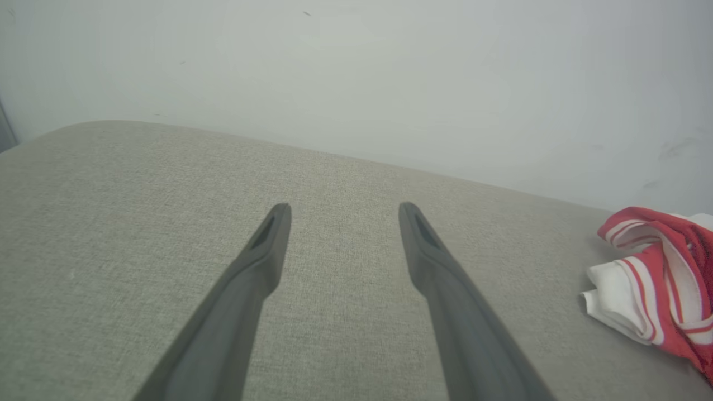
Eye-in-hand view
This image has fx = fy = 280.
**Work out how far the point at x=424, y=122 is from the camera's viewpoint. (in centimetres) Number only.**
52.9

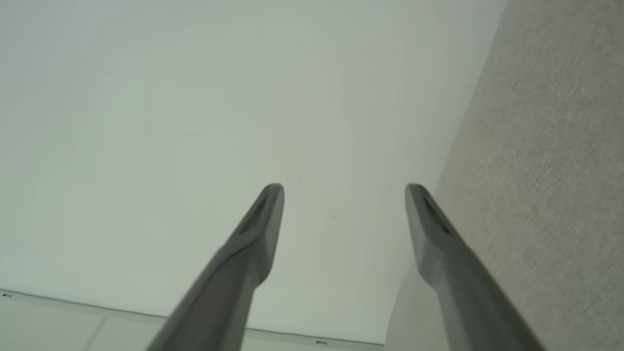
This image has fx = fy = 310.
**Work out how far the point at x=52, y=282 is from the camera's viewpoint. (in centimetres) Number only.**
121.4

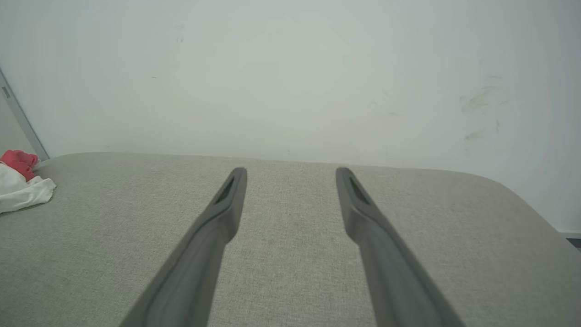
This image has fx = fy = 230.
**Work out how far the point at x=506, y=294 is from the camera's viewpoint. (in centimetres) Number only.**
22.7

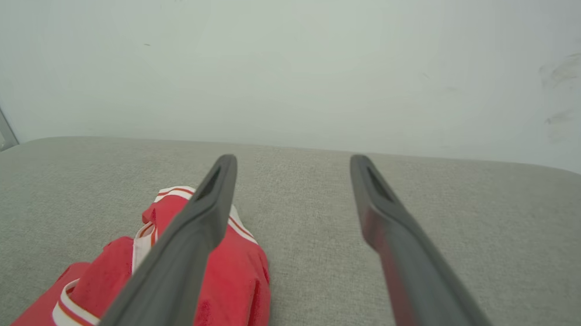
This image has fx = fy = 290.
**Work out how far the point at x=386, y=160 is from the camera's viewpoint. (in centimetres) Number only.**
45.0

